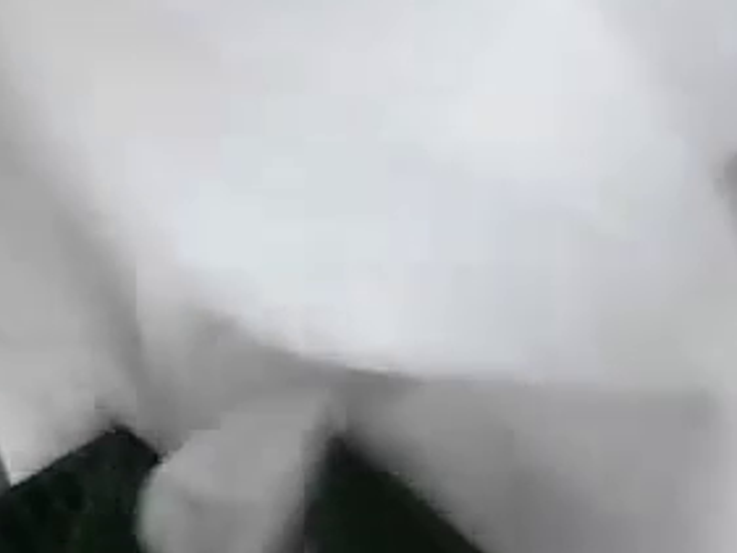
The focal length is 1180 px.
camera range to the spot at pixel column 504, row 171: 0.109 m
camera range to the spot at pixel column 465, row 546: 0.109 m
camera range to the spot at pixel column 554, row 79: 0.107 m
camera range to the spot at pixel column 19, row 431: 0.114 m
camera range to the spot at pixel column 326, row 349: 0.113 m
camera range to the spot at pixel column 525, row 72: 0.106 m
